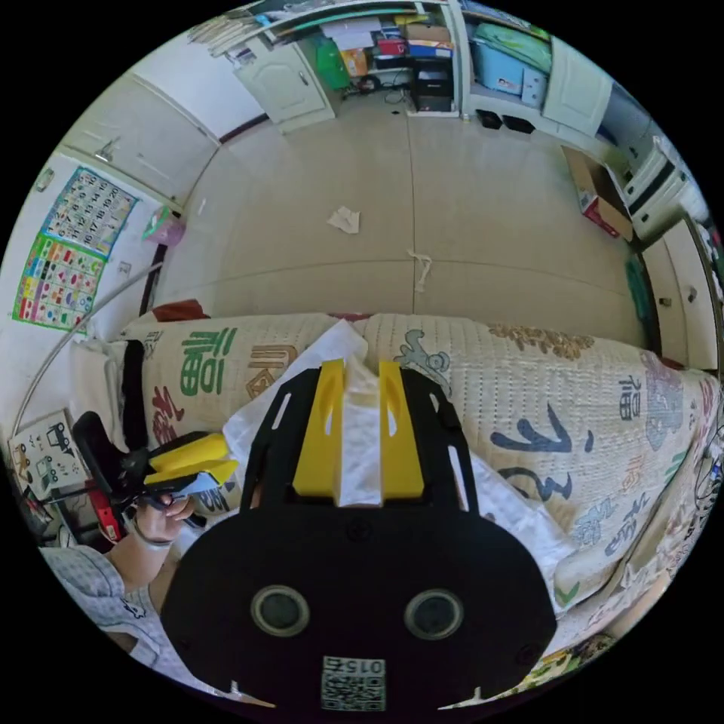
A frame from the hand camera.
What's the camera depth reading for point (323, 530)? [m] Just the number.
0.04
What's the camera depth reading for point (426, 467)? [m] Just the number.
0.06
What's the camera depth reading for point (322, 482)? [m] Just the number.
0.06
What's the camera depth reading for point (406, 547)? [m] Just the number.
0.04
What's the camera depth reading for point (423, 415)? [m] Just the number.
0.08
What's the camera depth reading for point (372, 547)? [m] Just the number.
0.04
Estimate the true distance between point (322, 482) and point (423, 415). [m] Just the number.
0.05
